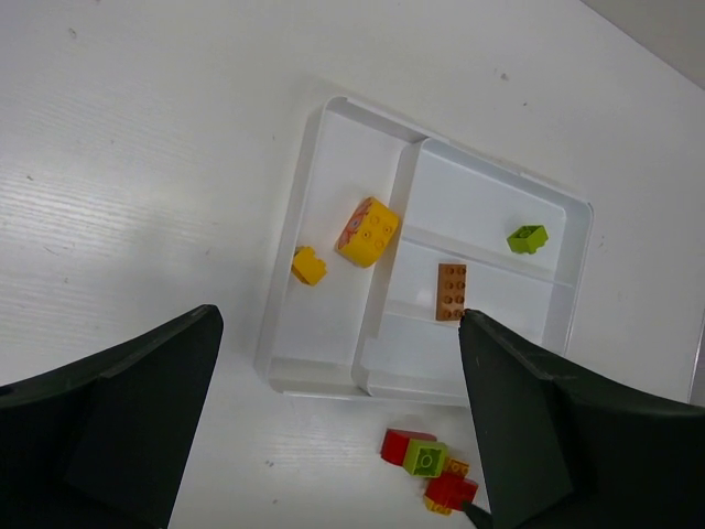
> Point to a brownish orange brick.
(449, 290)
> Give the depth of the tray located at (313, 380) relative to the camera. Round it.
approximately 43 cm
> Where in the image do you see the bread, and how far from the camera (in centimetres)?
bread not found
